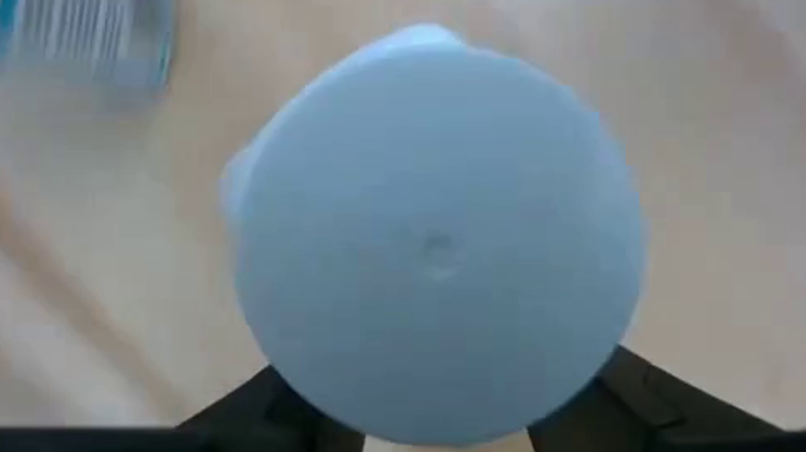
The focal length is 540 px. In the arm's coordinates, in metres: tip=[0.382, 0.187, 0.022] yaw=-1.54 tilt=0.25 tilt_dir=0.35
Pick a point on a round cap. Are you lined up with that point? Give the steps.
Round cap: pixel (336, 376)
Going straight down, the gripper lands at: (451, 324)
Offset right in the picture ≈ -0.014 m
Offset up in the picture ≈ 0.008 m, after correcting for the viewing angle (in raw pixels, the point is below the landing spot)
Picture right, in the arm's axes = (cos(yaw), sin(yaw)) = (cos(-1.54), sin(-1.54)) = (0.031, -1.000)
Picture up, in the arm's axes = (-sin(yaw), cos(yaw)) = (1.000, 0.031)
Move = offset right · picture right + offset up · picture up = -0.014 · (0.031, -1.000) + 0.008 · (1.000, 0.031) = (0.008, 0.014) m
New position = tip + move = (0.382, 0.187) + (0.008, 0.014) = (0.390, 0.201) m
Length of the move = √(0.008² + 0.014²) = 0.016 m
Lined up (within 0.02 m)? 0.016 < 0.02, so yes
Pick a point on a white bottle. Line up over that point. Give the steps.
White bottle: pixel (434, 242)
Going straight down, the gripper lands at: (451, 324)
Offset right in the picture ≈ -0.003 m
Offset up in the picture ≈ 0.023 m
Picture right, in the arm's axes = (cos(yaw), sin(yaw)) = (cos(-1.54), sin(-1.54)) = (0.031, -1.000)
Picture up, in the arm's axes = (-sin(yaw), cos(yaw)) = (1.000, 0.031)
Move = offset right · picture right + offset up · picture up = -0.003 · (0.031, -1.000) + 0.023 · (1.000, 0.031) = (0.023, 0.004) m
New position = tip + move = (0.382, 0.187) + (0.023, 0.004) = (0.405, 0.191) m
Length of the move = √(0.023² + 0.004²) = 0.023 m
Lined up already (within 0.02 m)? 0.023 ≥ 0.02, so no
